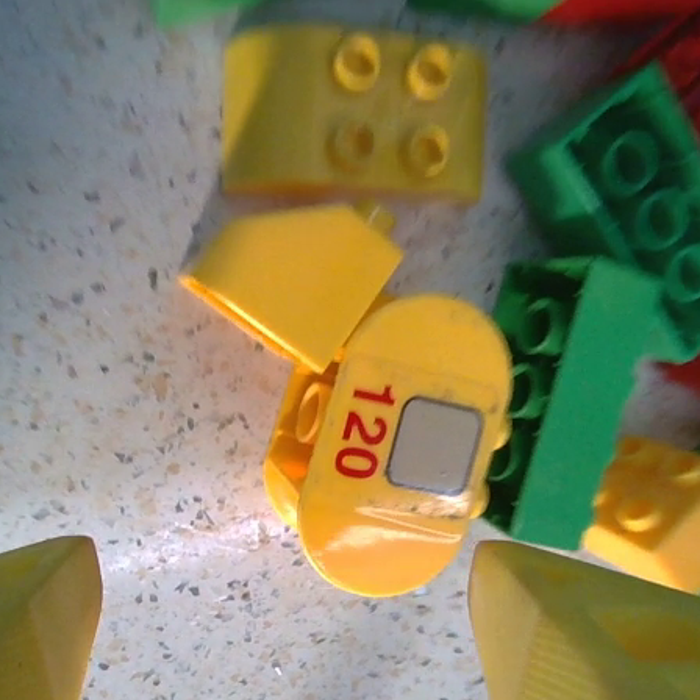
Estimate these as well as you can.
Q1. To guide a person at the camera from the yellow brick near 332,108 to the green brick near 575,319, do I say go left or right?
A1. Right.

Q2. Suppose the robot picks up the green brick near 575,319, then the yellow brick near 332,108. Which way does its hand move between the picks, left or right?
A2. Left.

